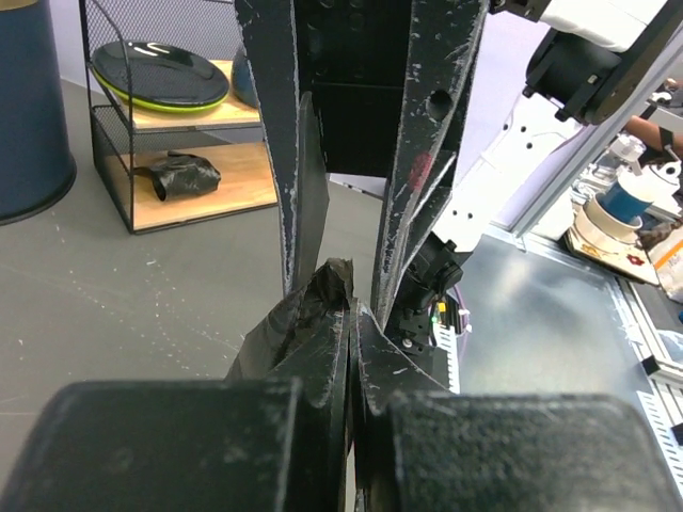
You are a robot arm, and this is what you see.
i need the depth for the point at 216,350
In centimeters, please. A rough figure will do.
49
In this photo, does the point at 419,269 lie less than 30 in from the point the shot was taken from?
Yes
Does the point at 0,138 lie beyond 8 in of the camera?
Yes
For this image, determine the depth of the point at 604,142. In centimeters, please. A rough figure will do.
73
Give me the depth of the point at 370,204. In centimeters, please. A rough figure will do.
80
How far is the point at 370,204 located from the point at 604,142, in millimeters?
429
